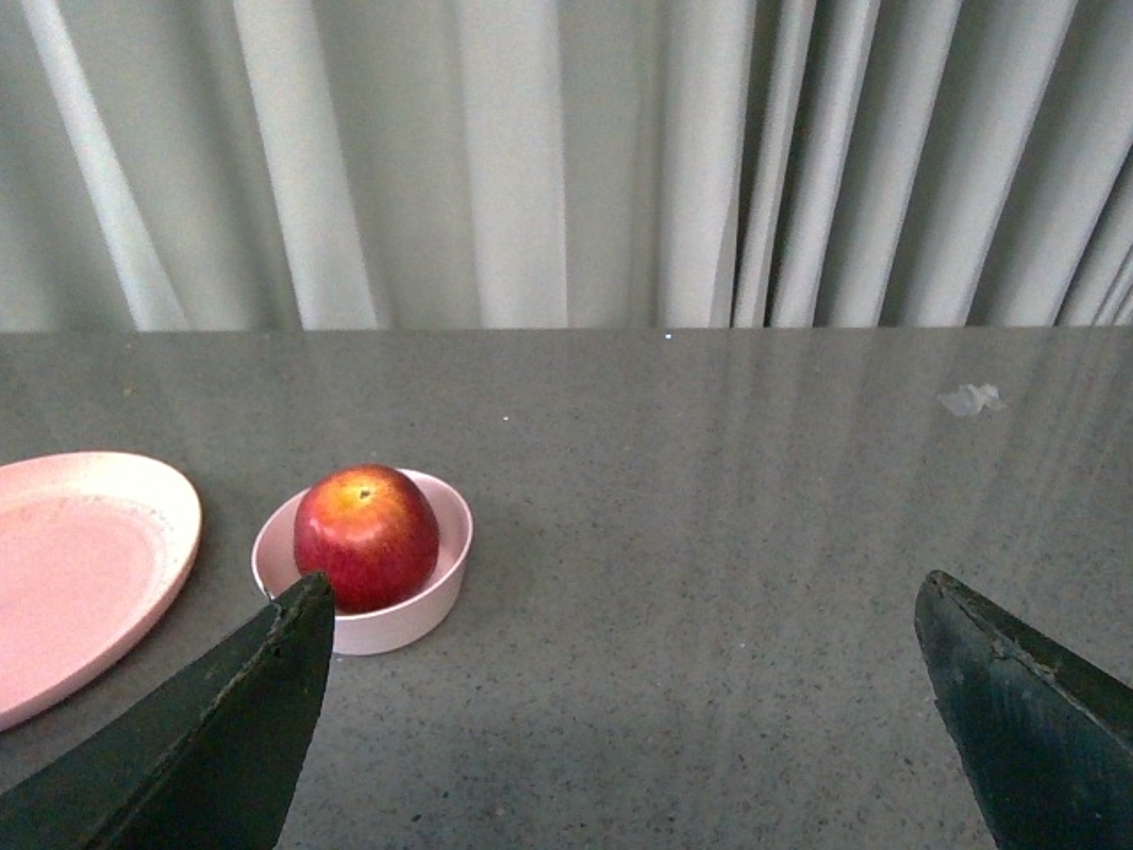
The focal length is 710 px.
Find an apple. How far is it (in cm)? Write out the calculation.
Position in the image: (367, 530)
Endpoints: (294, 555), (437, 520)
Size in the image = √((437 - 294)² + (555 - 520)²) = 147 px
Real size ≈ 7.6 cm
Distance = focal length × real size / size in the image = 710 × 7.6 / 147 = 36.7 cm
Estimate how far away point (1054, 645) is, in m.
0.082
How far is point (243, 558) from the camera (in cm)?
43.5
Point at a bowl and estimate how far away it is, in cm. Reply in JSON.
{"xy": [386, 629], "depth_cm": 35.5}
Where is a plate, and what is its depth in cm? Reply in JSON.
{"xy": [100, 526], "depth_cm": 45.3}
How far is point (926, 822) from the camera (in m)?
0.299
